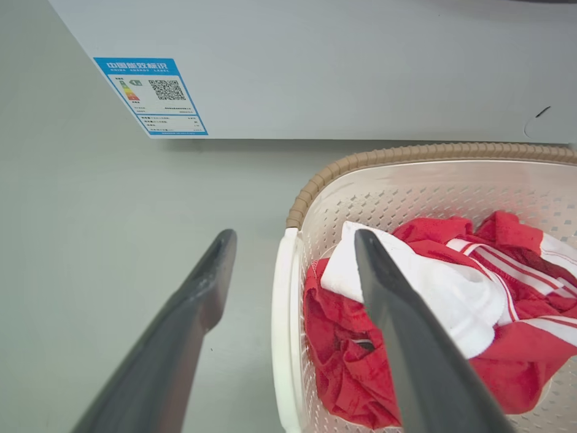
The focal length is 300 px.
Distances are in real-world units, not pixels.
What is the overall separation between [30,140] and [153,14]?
0.310 meters

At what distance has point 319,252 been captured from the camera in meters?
0.262

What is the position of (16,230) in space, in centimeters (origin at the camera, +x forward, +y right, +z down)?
(35.9, -33.4, 1.7)

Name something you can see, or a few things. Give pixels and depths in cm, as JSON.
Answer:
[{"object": "blue energy label", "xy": [151, 96], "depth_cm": 31.1}]

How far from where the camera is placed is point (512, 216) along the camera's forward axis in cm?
27.4

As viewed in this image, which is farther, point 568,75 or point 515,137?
point 515,137

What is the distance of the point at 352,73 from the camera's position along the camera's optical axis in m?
0.268

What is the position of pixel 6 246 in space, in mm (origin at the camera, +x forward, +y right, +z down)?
(351, -340, 36)

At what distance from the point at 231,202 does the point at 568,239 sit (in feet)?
1.143

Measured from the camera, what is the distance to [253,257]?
0.350 m

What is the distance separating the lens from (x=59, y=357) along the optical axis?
304mm

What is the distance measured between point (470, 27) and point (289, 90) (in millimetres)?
154

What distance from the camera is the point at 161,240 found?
14.17 inches

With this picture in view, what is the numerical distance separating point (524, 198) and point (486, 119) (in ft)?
0.310

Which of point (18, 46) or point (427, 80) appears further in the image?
point (18, 46)

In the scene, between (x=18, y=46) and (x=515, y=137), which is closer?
(x=515, y=137)

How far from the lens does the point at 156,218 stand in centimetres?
37.0

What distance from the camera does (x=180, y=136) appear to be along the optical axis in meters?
0.372
